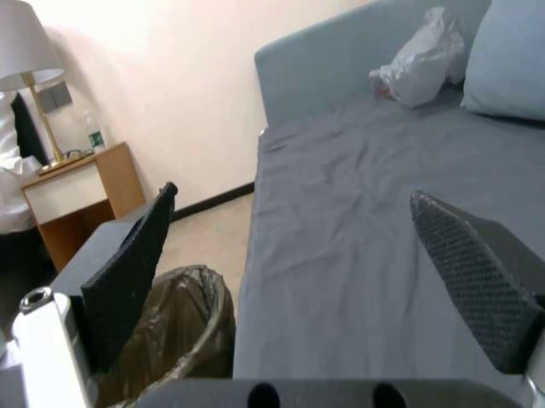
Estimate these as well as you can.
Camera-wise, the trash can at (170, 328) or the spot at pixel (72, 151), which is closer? The trash can at (170, 328).
